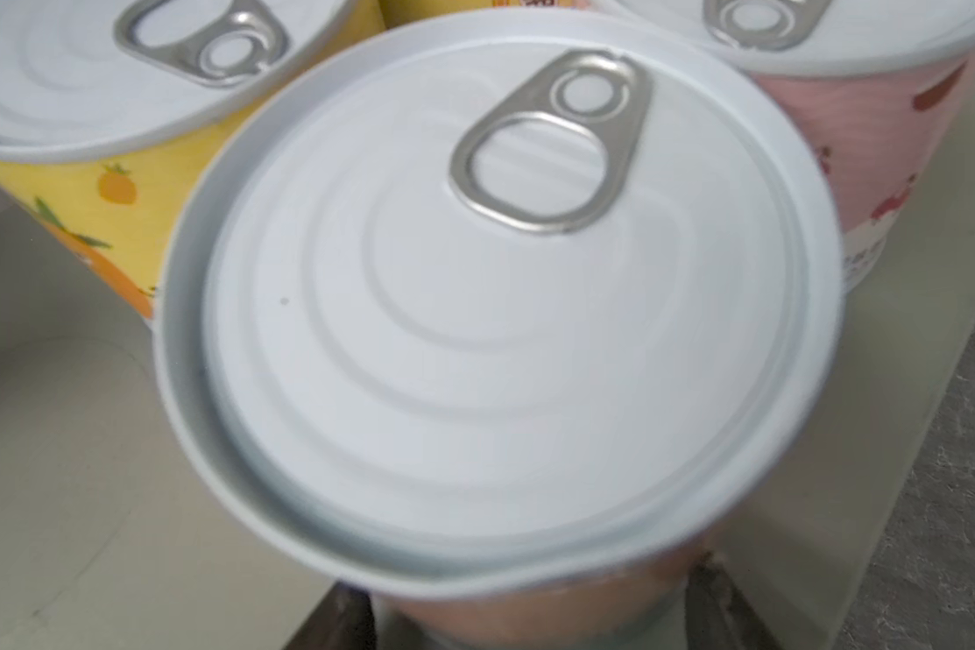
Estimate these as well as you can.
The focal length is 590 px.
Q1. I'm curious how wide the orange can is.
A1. About 77 mm.

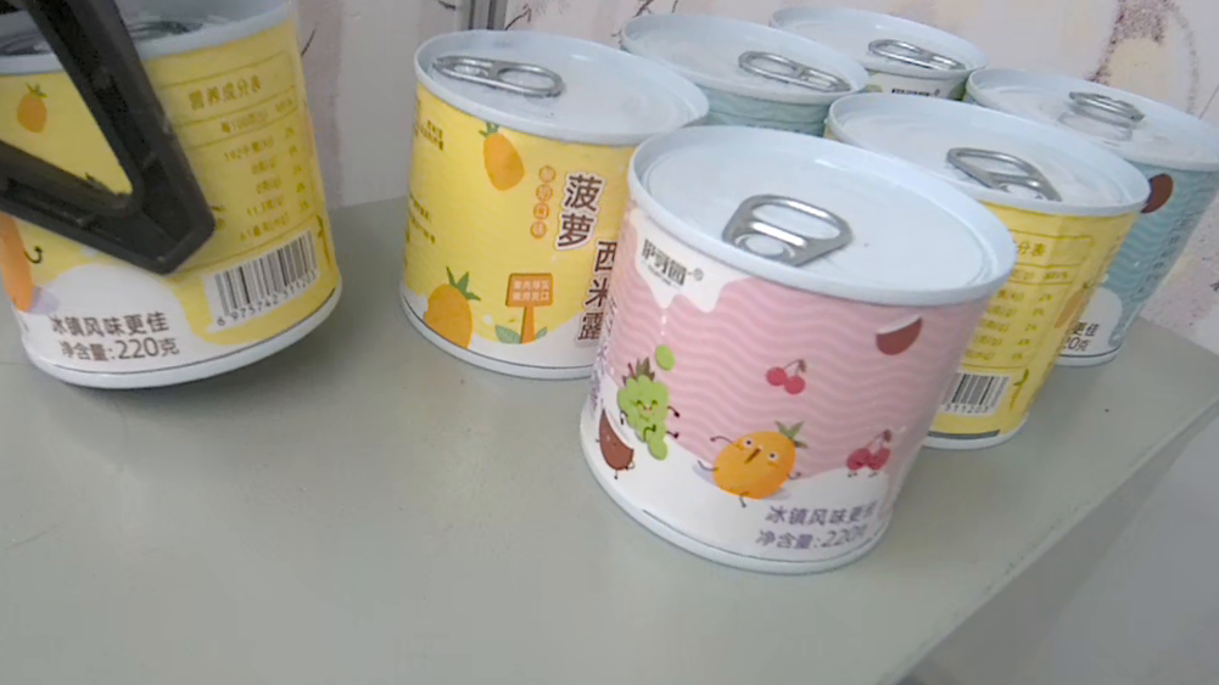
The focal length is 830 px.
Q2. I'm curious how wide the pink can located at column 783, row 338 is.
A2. About 63 mm.

